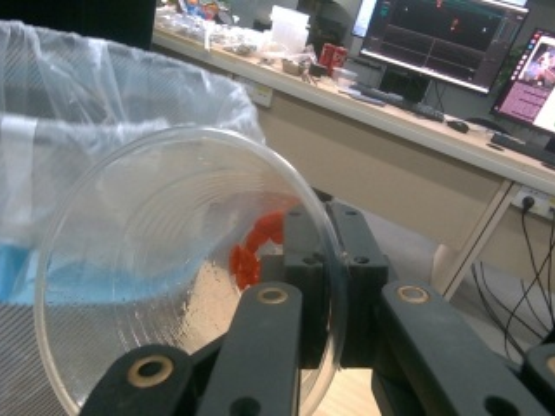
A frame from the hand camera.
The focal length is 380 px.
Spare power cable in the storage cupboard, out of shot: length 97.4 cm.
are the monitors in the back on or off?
The monitors in the background are on.

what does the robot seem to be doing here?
It seems to be handling a clear plastic cup next to a lined bin, perhaps to throw it away.

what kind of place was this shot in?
It looks like an office or lab workspace.

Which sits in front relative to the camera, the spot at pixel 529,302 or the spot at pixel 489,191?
The spot at pixel 489,191.

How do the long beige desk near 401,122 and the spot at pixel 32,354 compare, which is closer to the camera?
The spot at pixel 32,354.

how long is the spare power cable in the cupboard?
The spare power cable is 97.4 cm long.

